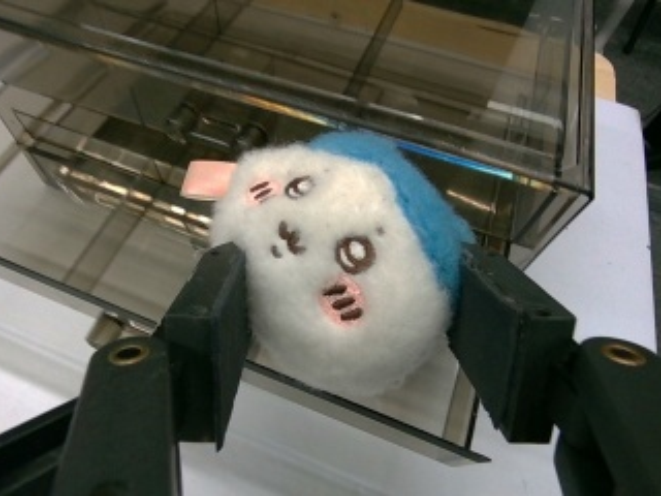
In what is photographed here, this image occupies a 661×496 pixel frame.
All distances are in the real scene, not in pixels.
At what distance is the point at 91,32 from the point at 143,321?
4.01 inches

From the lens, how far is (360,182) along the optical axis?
3.06 inches

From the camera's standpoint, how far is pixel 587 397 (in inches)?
2.43

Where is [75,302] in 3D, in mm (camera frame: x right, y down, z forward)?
(-91, 20, 156)

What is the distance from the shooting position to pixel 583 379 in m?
0.064

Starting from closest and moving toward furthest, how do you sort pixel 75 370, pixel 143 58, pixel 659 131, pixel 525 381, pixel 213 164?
1. pixel 525 381
2. pixel 213 164
3. pixel 143 58
4. pixel 75 370
5. pixel 659 131

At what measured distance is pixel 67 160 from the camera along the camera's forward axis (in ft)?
0.725

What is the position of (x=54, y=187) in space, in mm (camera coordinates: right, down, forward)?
(-149, -33, 235)

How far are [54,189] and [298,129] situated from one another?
0.165m

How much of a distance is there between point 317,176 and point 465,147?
0.072 meters

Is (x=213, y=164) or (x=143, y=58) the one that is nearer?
(x=213, y=164)

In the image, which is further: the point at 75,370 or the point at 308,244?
the point at 75,370

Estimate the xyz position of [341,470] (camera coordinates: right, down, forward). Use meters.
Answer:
(0.004, 0.089, 0.179)

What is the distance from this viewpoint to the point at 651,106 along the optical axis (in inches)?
57.86

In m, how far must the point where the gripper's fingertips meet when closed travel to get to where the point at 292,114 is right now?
0.061

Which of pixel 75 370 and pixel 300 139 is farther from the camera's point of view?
pixel 75 370

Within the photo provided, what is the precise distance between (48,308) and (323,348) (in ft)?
0.598

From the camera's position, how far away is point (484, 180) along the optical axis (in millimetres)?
140

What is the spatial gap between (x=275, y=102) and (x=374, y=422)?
0.105 metres

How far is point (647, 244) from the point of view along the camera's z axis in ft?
0.849

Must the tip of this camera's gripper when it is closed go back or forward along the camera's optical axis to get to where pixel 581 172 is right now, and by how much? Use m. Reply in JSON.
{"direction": "forward", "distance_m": 0.020}

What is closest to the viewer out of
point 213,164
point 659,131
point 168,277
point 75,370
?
point 213,164

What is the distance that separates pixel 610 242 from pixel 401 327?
0.769 ft

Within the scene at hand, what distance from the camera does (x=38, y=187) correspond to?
0.237m

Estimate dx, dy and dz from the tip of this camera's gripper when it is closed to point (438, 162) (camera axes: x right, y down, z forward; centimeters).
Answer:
(2.9, -3.3, 2.6)

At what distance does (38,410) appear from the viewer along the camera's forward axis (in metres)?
0.179

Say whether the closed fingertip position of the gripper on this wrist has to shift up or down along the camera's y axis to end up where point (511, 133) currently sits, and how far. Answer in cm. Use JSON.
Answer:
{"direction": "up", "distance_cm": 4.3}
